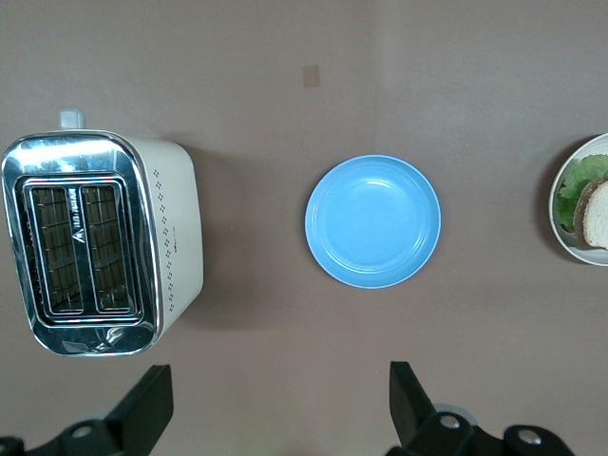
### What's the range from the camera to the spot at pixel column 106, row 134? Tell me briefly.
Measured from the camera, the spot at pixel column 106, row 134 is 14.5 in away.

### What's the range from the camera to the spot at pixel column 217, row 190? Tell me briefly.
Measured from the camera, the spot at pixel column 217, row 190 is 21.9 in away.

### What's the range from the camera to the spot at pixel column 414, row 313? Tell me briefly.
Measured from the camera, the spot at pixel column 414, row 313 is 23.1 in away.

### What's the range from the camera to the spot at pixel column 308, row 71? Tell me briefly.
Measured from the camera, the spot at pixel column 308, row 71 is 20.6 in away.

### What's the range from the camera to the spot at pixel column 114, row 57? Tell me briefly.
Measured from the camera, the spot at pixel column 114, row 57 is 20.6 in away.

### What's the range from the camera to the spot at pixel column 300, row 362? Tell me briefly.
Measured from the camera, the spot at pixel column 300, row 362 is 23.8 in away.

